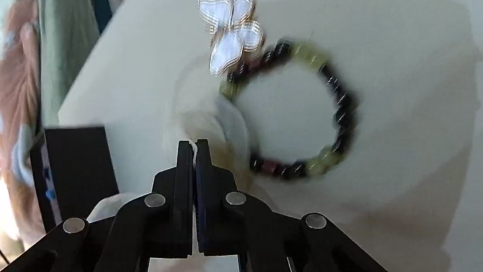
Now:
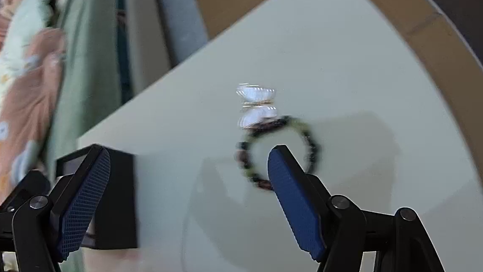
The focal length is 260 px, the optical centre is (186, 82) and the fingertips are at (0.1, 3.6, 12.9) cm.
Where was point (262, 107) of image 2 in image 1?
[236, 30]
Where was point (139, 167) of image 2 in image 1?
[111, 138]
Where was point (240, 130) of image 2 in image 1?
[214, 76]
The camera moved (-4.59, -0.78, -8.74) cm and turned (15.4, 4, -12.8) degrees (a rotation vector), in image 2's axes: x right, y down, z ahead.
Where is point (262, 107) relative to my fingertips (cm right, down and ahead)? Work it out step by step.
In image 1: (236, 30)
Lens distortion: small
Corrected for the turn = (236, 30) rotated by (-15.4, -4, 12.8) degrees = (219, 110)
Parallax in x = 219 - 262 = -43 px
Pixels from centre = 219 - 186 = 33 px
Depth = (focal length * move right - pixels from centre * move ahead) / parallax = (260 * (-4.59) - 33 * (-8.74)) / (-43) = (-1193.4 - (-288.42)) / (-43) = -904.98 / (-43) = 21.0 cm
Right of the camera: about 6.3 cm
Down from the camera: about 2.1 cm
From the fingertips = (right, down, depth) - fingertips = (6.3, 2.1, 21.0) - (0.1, 3.6, 12.9) = (6.2, -1.5, 8.1) cm
Between the fingers? no
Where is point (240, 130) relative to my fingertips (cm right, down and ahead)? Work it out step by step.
In image 1: (214, 76)
Lens distortion: small
Corrected for the turn = (214, 76) rotated by (-15.4, -4, 12.8) degrees = (189, 151)
Parallax in x = 189 - 240 = -51 px
Pixels from centre = 189 - 186 = 3 px
Depth = (focal length * move right - pixels from centre * move ahead) / parallax = (260 * (-4.59) - 3 * (-8.74)) / (-51) = (-1193.4 - (-26.22)) / (-51) = -1167.18 / (-51) = 22.9 cm
Right of the camera = (x - centre x) * depth / focal length = (240 - 186) * 22.9 / 260 = 4.8 cm
Down from the camera = (y - centre y) * depth / focal length = (130 - 82) * 22.9 / 260 = 4.2 cm
From the fingertips = (right, down, depth) - fingertips = (4.8, 4.2, 22.9) - (0.1, 3.6, 12.9) = (4.7, 0.6, 10.0) cm
Between the fingers? no
